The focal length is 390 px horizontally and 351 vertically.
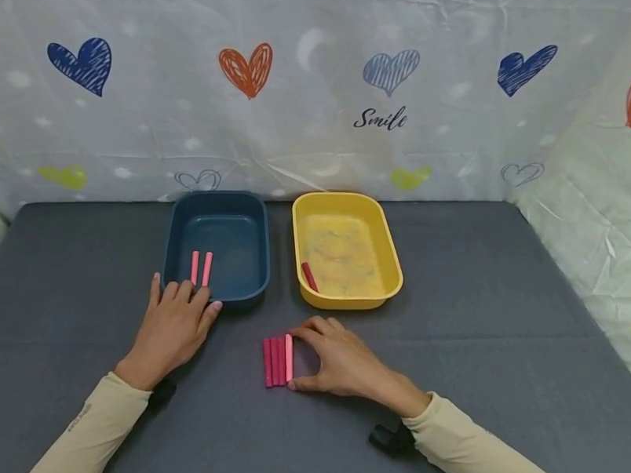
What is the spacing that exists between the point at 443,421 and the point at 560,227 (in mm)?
485

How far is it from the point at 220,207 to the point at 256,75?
29.3 centimetres

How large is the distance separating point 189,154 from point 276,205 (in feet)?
0.681

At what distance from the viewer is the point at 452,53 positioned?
545mm

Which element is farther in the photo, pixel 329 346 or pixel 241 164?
pixel 241 164

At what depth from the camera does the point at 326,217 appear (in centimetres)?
76.3

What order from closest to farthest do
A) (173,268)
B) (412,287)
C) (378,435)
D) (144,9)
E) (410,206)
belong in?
1. (144,9)
2. (378,435)
3. (173,268)
4. (412,287)
5. (410,206)

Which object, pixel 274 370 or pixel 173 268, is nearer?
pixel 274 370

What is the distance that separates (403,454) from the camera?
0.497 metres

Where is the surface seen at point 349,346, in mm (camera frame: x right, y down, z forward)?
(43, 157, 514)

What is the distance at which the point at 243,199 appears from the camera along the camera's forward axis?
737 millimetres

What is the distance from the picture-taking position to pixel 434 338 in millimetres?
628

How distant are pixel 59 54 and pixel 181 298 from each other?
379 millimetres

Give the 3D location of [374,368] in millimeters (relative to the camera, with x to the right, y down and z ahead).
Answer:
(70, 176, 483)

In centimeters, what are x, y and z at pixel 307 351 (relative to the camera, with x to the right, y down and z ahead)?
(-1.2, 18.8, 58.2)

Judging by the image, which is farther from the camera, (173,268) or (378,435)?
(173,268)

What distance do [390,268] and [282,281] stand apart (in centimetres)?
19.1

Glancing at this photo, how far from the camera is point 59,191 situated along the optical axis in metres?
0.667

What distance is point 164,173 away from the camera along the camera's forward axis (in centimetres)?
63.5

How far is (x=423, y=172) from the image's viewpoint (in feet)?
2.428

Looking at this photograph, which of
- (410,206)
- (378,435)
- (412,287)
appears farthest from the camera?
(410,206)

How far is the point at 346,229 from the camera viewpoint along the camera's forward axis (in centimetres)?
75.1

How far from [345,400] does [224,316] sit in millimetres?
218
